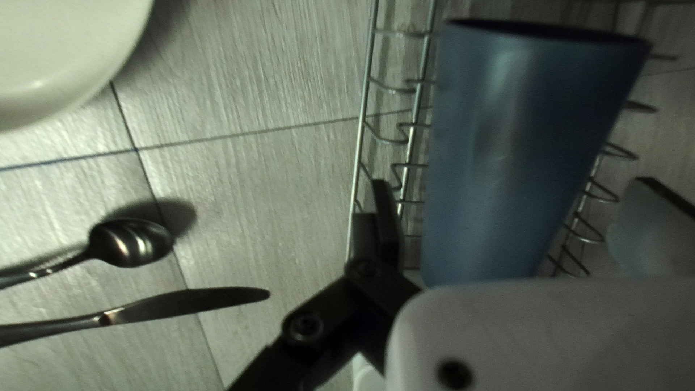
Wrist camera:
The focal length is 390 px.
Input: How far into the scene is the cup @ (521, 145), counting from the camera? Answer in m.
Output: Around 0.167 metres.
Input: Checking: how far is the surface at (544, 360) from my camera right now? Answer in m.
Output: Close to 0.069 metres.
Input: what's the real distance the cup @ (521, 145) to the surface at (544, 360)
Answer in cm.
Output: Estimated: 11.7 centimetres.
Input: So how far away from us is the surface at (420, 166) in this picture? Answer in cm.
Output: Estimated at 26.4 centimetres.
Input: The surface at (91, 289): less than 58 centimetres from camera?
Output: Yes.
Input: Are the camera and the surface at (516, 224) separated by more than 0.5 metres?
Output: No.
